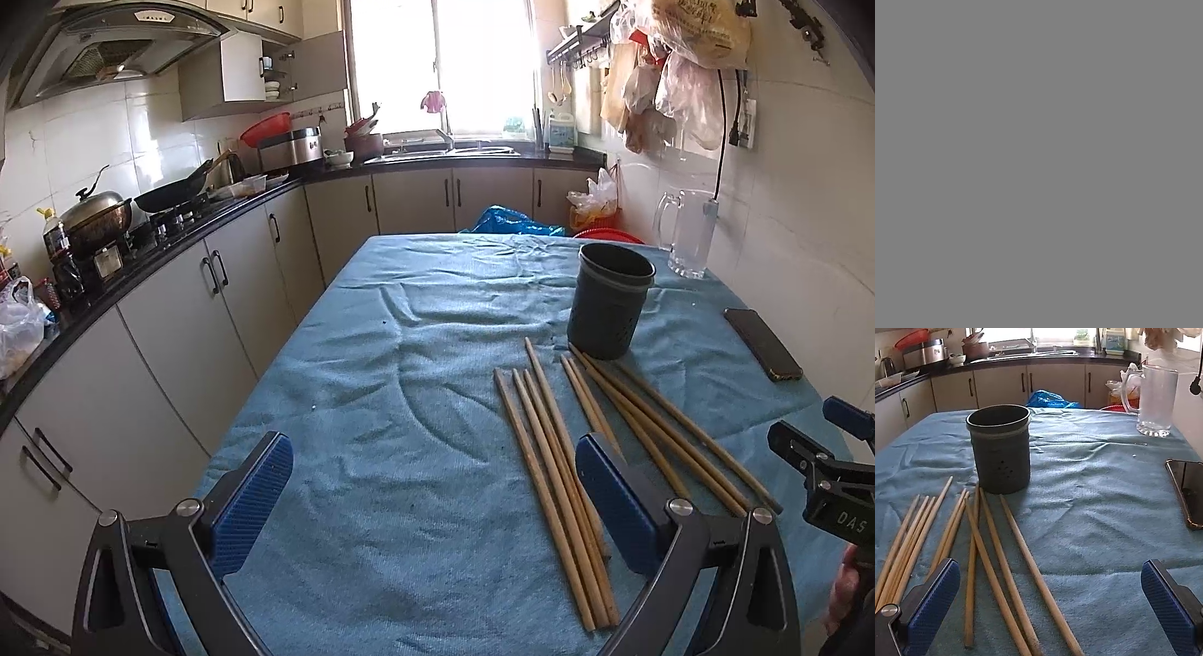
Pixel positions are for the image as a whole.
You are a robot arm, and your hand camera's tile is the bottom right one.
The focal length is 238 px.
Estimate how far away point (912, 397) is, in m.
1.270
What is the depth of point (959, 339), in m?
1.681
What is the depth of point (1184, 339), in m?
0.606
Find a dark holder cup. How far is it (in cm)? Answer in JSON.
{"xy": [1000, 449], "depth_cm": 27.8}
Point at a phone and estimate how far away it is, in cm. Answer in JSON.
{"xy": [1201, 494], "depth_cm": 29.6}
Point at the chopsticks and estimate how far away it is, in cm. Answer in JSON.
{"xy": [990, 571], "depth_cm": 21.1}
